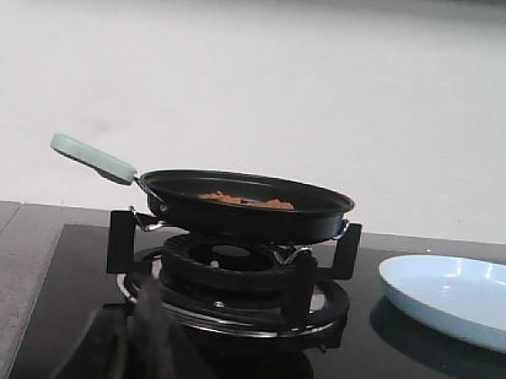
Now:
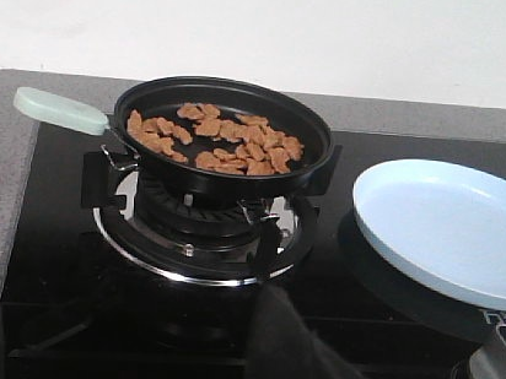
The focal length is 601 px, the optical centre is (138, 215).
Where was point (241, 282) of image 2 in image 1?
[277, 334]
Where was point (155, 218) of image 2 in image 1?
[183, 280]
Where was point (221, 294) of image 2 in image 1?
[257, 346]
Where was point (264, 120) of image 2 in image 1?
[282, 203]
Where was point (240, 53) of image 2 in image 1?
hidden
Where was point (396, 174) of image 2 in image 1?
[417, 268]
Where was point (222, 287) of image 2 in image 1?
[258, 338]
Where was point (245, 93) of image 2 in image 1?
[261, 185]
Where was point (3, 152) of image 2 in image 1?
[25, 250]
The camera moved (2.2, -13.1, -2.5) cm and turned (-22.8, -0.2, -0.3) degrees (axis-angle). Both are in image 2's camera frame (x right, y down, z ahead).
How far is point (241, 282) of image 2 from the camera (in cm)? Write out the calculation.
Same point in image 1: (277, 334)
Lens distortion: small
With the camera's turn undone = (277, 334) rotated by (22.8, 0.2, 0.3) degrees = (279, 92)
Parallax in y = 92 − 282 = -190 px
Pixels from centre = 92 − 215 = -123 px
Depth = (focal length × move down − pixels from centre × move ahead) ÷ parallax = (601 × (-13.1) − (-123) × (-2.5)) ÷ (-190) = (-7873.1 − 307.5) ÷ (-190) = -8180.6 ÷ (-190) = 43.1 cm
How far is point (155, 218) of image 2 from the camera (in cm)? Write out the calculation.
Same point in image 1: (183, 280)
Lens distortion: small
With the camera's turn undone = (183, 280) rotated by (22.8, 0.2, 0.3) degrees = (187, 36)
Parallax in y = 36 − 218 = -182 px
Pixels from centre = 36 − 215 = -179 px
Depth = (focal length × move down − pixels from centre × move ahead) ÷ parallax = (601 × (-13.1) − (-179) × (-2.5)) ÷ (-182) = (-7873.1 − 447.5) ÷ (-182) = -8320.6 ÷ (-182) = 45.7 cm
